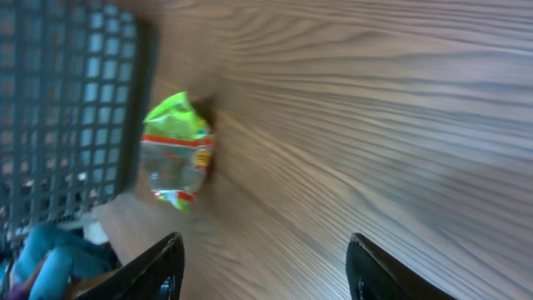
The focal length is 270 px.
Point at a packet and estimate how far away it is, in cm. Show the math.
Position in the image: (176, 138)
Endpoints: (176, 94), (176, 207)
Size in the image = 207 - 94 = 113 px
Real size ≈ 13.1 cm
Distance = focal length * real size / size in the image = 270 * 13.1 / 113 = 31.3 cm
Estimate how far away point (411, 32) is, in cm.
19.8
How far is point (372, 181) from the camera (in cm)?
22.2
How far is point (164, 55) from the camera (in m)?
0.44
